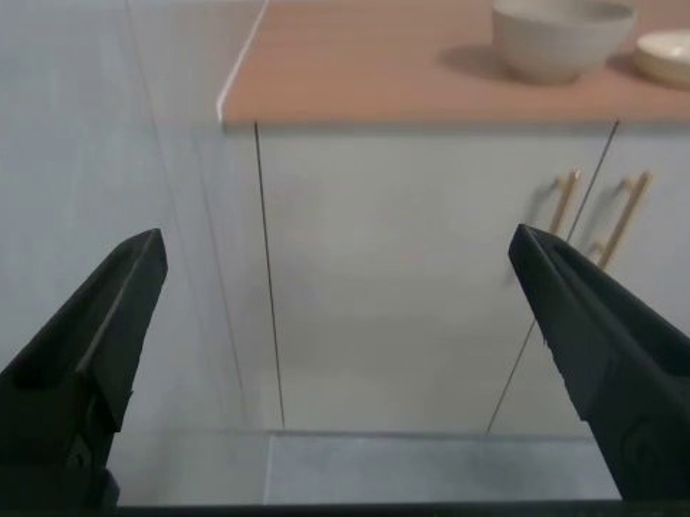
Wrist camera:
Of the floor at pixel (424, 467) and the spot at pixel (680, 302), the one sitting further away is the floor at pixel (424, 467).
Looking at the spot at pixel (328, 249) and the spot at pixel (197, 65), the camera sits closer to the spot at pixel (197, 65).
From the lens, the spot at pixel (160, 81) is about 29.2 cm away.
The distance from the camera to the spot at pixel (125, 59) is 24.2 cm.
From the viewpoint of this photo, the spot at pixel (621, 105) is 49.0 cm away.
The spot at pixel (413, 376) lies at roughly 79.3 cm from the camera.
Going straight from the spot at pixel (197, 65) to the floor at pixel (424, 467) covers 86.8 cm.
